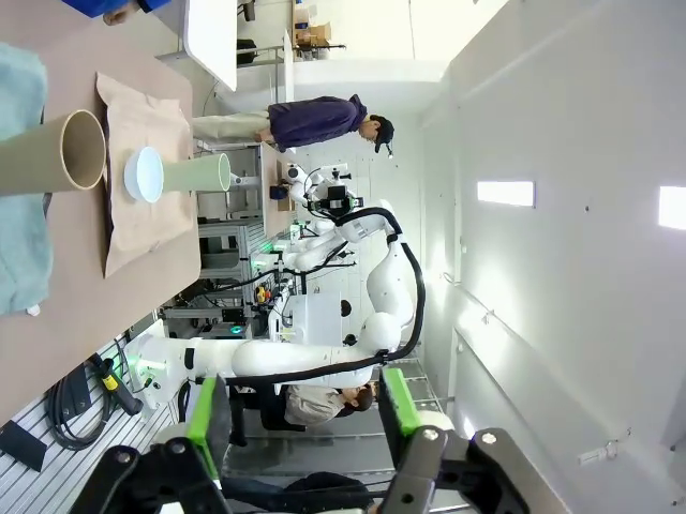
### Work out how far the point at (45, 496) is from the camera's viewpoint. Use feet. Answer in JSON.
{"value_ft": 1.6}

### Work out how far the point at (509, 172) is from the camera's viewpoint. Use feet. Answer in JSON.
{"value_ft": 9.4}

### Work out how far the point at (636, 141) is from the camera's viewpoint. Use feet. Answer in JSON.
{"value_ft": 4.5}

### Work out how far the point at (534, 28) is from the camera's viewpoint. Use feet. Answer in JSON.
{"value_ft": 7.0}

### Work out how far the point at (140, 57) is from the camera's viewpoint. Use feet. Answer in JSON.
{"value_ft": 2.3}

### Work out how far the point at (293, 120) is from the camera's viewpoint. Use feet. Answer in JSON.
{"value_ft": 8.2}

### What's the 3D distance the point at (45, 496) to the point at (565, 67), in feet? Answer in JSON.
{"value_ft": 9.6}

